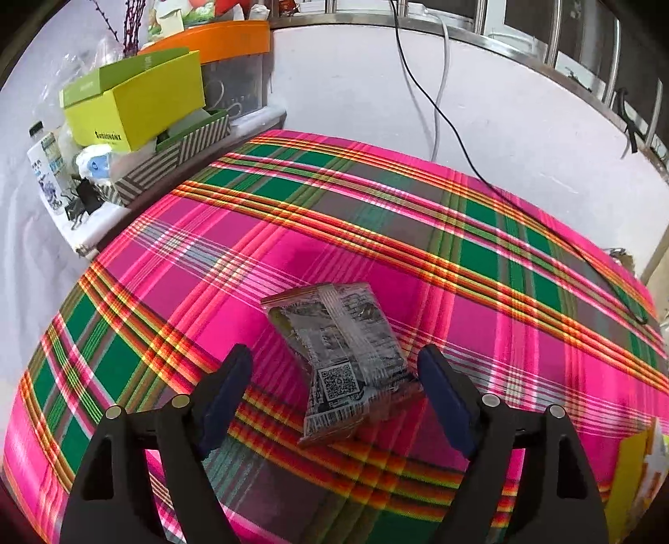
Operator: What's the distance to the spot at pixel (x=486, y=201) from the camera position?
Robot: 24.8 centimeters.
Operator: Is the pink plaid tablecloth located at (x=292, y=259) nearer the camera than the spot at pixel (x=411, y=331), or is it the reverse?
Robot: The spot at pixel (x=411, y=331).
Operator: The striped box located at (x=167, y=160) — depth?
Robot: 26.5 centimeters.
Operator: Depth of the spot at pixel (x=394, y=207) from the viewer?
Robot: 22.2 centimeters.
